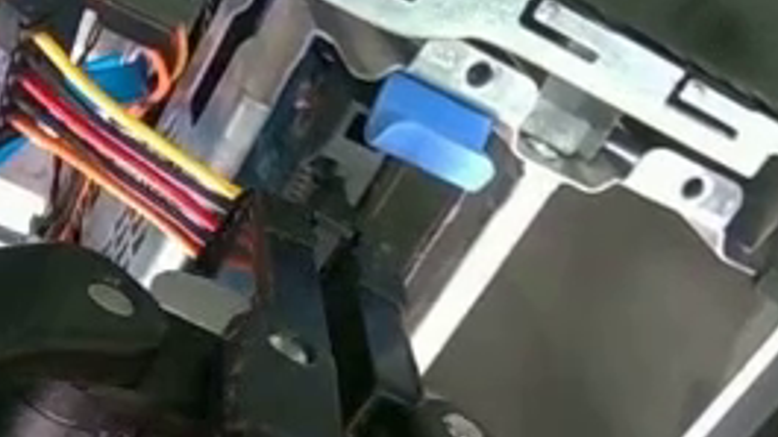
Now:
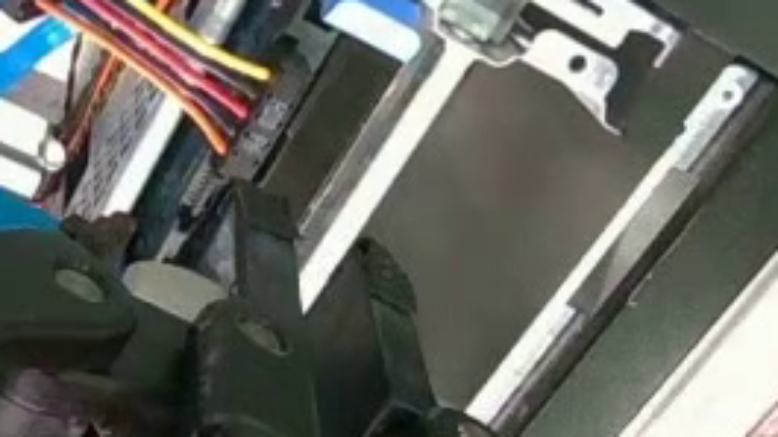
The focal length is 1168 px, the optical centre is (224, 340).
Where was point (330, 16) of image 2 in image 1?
[378, 137]
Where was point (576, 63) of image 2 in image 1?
[692, 186]
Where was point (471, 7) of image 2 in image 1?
[554, 115]
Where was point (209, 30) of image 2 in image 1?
[220, 159]
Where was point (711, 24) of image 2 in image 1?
out of view
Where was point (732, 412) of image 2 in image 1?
out of view
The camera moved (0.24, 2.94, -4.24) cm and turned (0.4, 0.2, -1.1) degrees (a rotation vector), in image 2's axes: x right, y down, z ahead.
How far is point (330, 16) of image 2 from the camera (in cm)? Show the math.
Same point in image 1: (378, 137)
Lens distortion: small
Corrected for the turn = (378, 137) rotated by (-0.4, -0.2, 1.1) degrees = (377, 148)
Shift in y = 148 - 16 = 132 px
Pixels from centre = 148 - 340 = -192 px
Depth = (focal length * move down - pixels from centre * move ahead) / shift = (1168 * 2.94 - (-192) * (-4.24)) / 132 = (3433.92 - 814.08) / 132 = 2619.84 / 132 = 19.8 cm
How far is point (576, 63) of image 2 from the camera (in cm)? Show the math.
Same point in image 1: (692, 186)
Lens distortion: small
Corrected for the turn = (692, 186) rotated by (-0.4, -0.2, 1.1) degrees = (690, 203)
Shift in y = 203 - 63 = 140 px
Pixels from centre = 203 - 340 = -137 px
Depth = (focal length * move down - pixels from centre * move ahead) / shift = (1168 * 2.94 - (-137) * (-4.24)) / 140 = (3433.92 - 580.88) / 140 = 2853.04 / 140 = 20.4 cm
